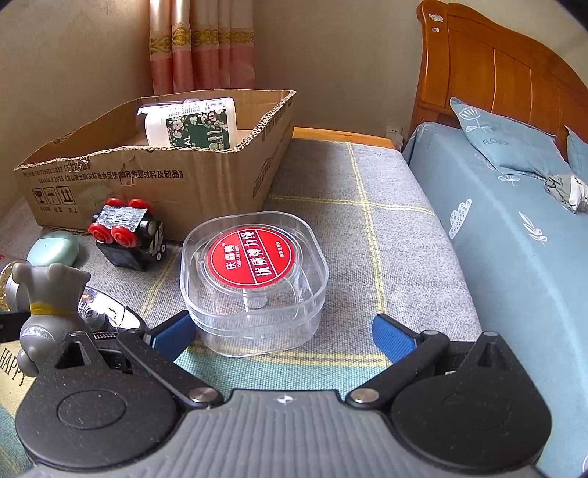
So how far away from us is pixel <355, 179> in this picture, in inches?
11.2
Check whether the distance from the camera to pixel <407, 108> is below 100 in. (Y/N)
Y
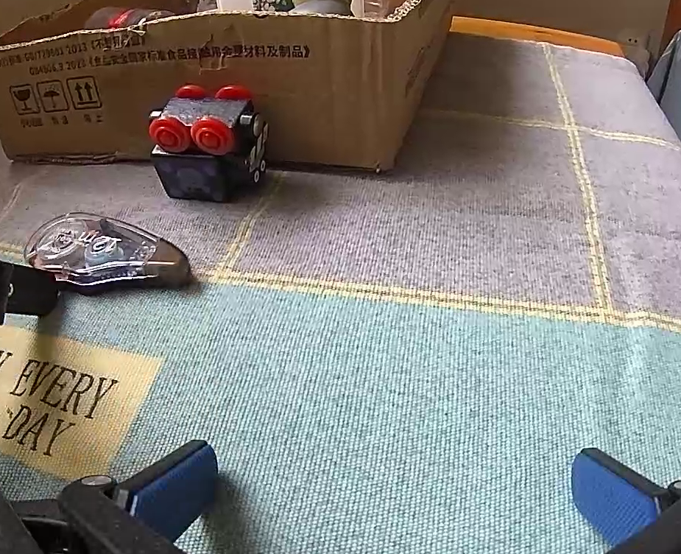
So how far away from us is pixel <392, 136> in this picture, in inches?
9.6
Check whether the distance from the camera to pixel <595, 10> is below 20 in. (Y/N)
N
